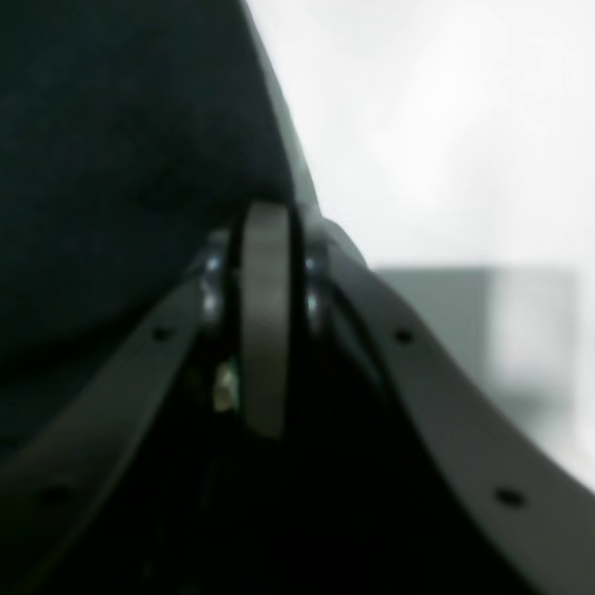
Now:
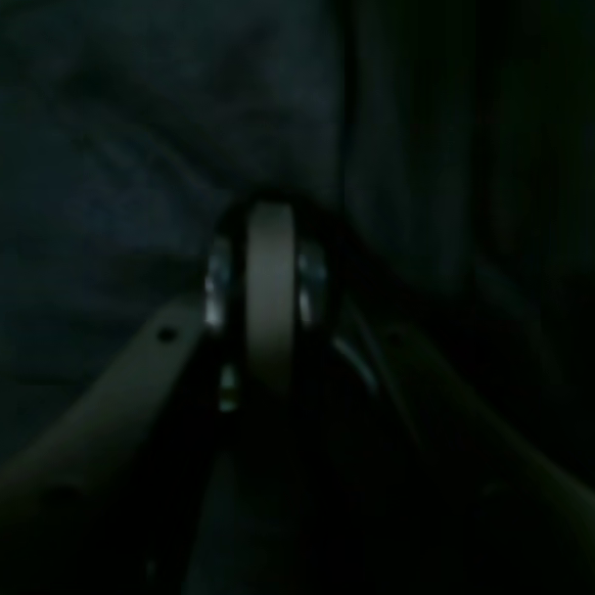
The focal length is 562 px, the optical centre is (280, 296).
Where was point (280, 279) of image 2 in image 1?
moved
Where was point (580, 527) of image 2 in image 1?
on the gripper
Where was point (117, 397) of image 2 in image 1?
on the gripper
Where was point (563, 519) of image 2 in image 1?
on the gripper
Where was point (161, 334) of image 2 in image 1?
on the gripper
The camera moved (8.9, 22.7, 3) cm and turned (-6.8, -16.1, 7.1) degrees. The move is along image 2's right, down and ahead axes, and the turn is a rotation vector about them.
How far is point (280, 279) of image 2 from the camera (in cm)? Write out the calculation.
Same point in image 1: it moved, so can't triangulate
Depth by eye ≈ 9.6 cm
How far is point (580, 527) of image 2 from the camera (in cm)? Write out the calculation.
Same point in image 1: it moves with the camera, so can't triangulate
Depth by eye ≈ 5.3 cm
